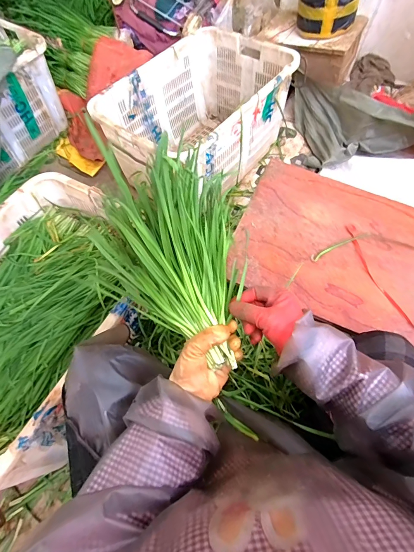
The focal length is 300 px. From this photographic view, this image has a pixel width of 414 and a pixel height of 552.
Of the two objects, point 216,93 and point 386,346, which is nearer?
point 386,346

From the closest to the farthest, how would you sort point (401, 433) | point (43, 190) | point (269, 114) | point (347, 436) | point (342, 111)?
1. point (401, 433)
2. point (347, 436)
3. point (43, 190)
4. point (269, 114)
5. point (342, 111)

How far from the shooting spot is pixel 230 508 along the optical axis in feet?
0.897

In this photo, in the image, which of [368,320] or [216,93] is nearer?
[368,320]

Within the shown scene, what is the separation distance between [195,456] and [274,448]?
152mm

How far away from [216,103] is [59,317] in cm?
130.8

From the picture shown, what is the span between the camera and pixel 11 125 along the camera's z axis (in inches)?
46.79

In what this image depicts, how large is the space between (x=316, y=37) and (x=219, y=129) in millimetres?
821

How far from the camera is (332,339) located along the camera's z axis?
1.191 ft

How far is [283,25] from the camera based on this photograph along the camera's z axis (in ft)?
4.619

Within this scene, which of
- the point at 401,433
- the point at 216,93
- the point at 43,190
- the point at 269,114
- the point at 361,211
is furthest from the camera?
the point at 216,93

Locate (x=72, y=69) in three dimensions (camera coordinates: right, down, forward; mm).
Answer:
(-682, -1046, 1514)

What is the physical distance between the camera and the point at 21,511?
78.0 centimetres

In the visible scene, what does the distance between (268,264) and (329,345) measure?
32.7 cm

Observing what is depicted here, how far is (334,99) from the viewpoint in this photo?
1.340 m

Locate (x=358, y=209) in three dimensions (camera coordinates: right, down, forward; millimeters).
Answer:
(385, -170, 756)

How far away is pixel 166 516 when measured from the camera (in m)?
0.293

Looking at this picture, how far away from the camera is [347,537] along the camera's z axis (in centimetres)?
22.8

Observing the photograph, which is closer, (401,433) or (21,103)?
(401,433)

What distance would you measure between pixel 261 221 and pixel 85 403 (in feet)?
1.709

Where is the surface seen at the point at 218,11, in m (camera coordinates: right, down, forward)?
(0.061, -1.356, 1.530)

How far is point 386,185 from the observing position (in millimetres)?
1259

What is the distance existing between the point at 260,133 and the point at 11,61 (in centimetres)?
92.4
